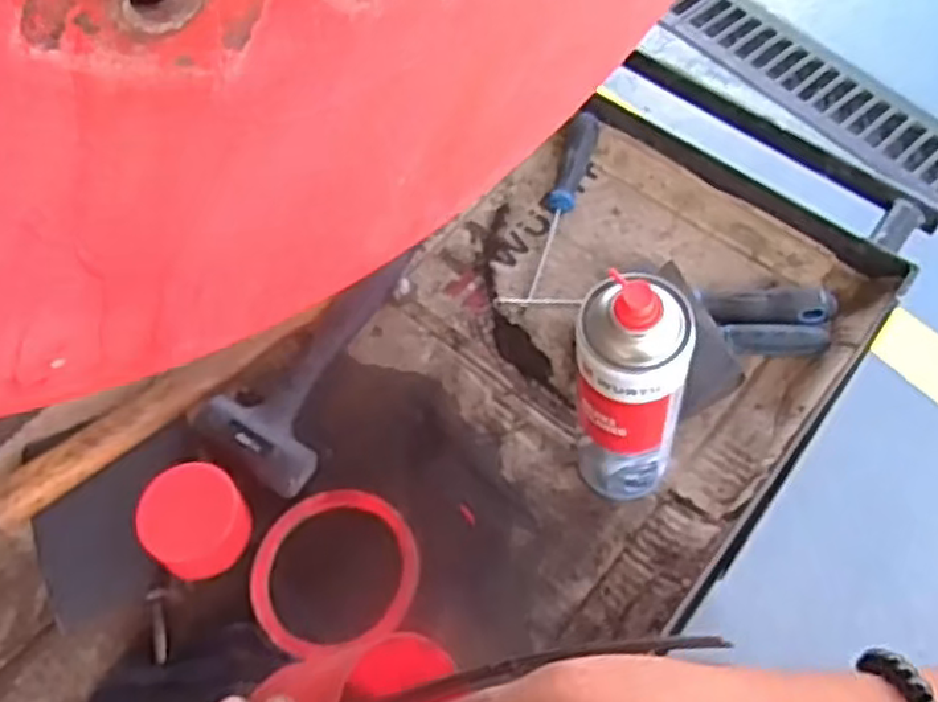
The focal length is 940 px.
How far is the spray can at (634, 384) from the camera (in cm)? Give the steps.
Edges: (640, 273), (620, 501)
Physical span: about 14.1 cm
Span in pixels = sqrt((640 - 620)^2 + (501 - 273)^2) = 229 px
Distance = focal length * physical span / span in pixels = 940 * 14.1 / 229 = 57.9 cm
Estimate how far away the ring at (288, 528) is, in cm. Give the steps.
Edges: (249, 575), (420, 575)
Physical span: about 11.6 cm
Span in pixels = 420 - 249 = 171 px
Distance = focal length * physical span / span in pixels = 940 * 11.6 / 171 = 63.8 cm
